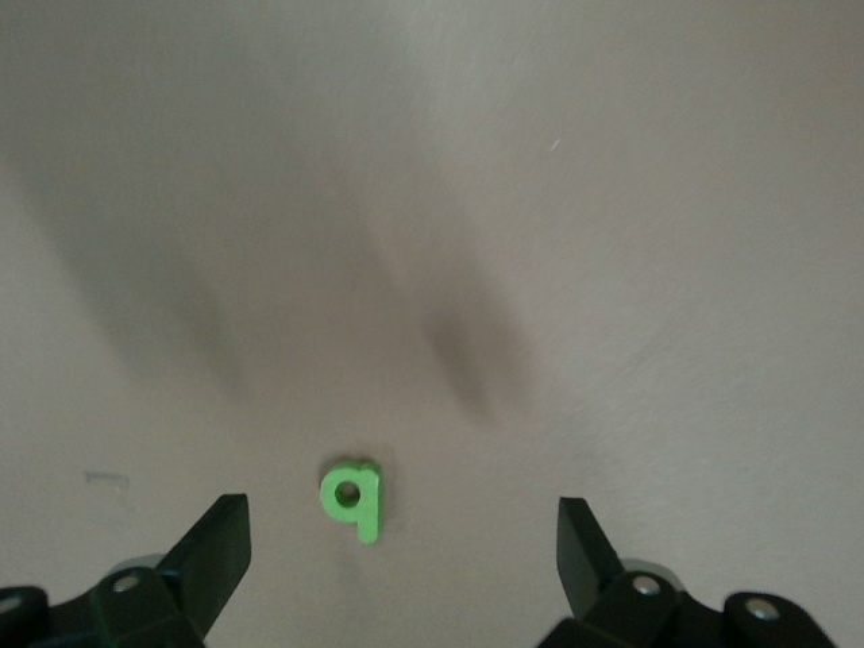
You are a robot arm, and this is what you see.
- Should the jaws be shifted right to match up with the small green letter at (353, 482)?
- No.
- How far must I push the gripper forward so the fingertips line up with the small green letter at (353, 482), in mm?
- 54 mm in the pointing direction.
